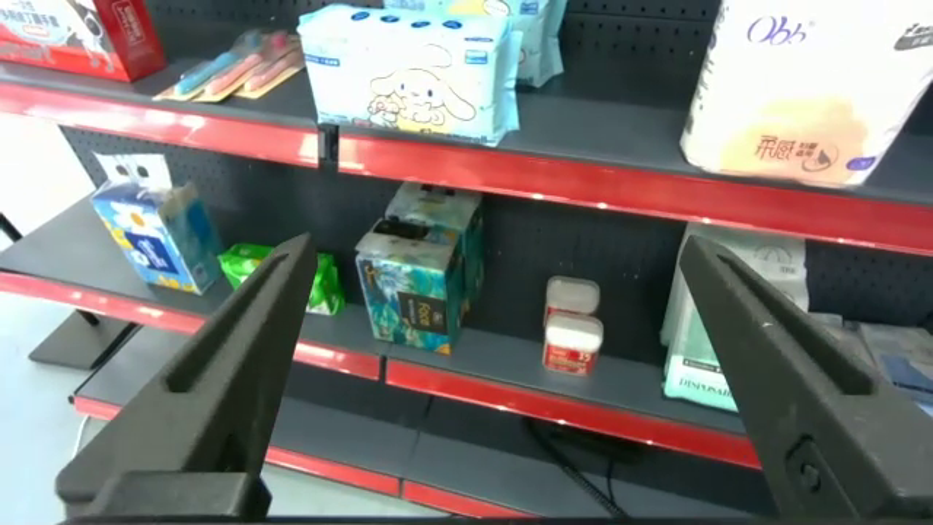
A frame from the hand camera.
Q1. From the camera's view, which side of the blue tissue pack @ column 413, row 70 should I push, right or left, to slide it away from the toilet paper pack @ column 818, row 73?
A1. right

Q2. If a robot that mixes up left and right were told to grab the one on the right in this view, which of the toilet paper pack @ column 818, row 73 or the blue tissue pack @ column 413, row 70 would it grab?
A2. the blue tissue pack

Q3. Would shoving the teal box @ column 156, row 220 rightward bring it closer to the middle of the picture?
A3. yes

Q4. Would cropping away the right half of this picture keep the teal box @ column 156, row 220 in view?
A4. yes

